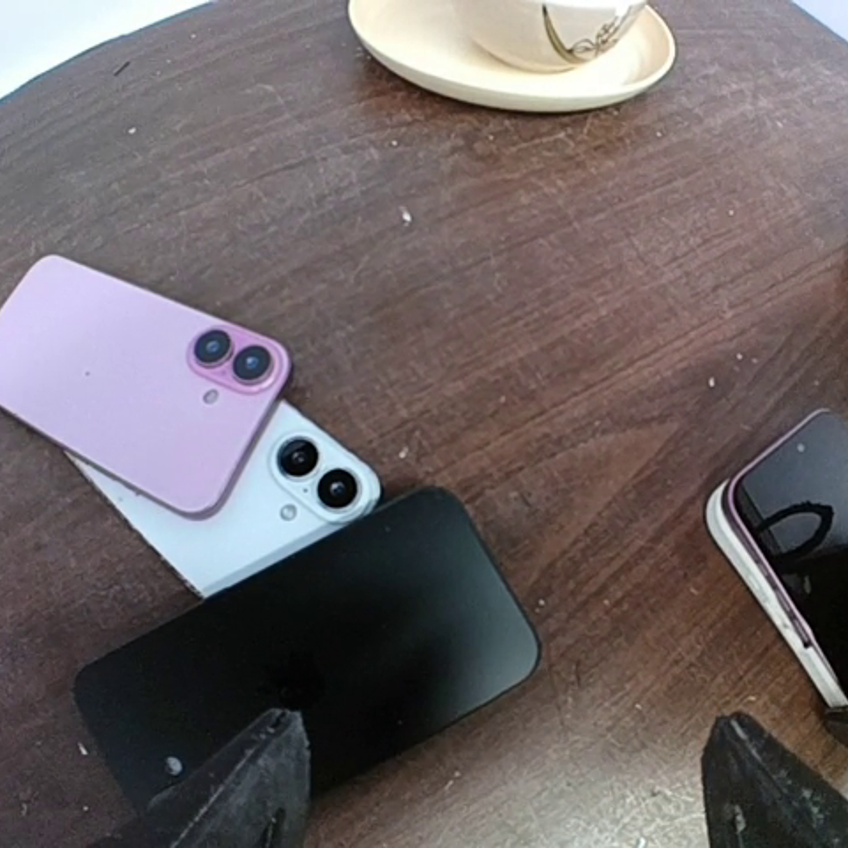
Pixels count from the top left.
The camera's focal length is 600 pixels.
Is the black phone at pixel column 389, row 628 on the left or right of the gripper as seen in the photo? Left, I think.
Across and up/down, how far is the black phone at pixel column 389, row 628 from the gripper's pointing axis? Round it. Shift 4 cm to the left and 4 cm down.
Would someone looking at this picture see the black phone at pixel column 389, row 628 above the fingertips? Yes.
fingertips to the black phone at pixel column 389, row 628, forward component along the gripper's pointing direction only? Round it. 7 cm more.
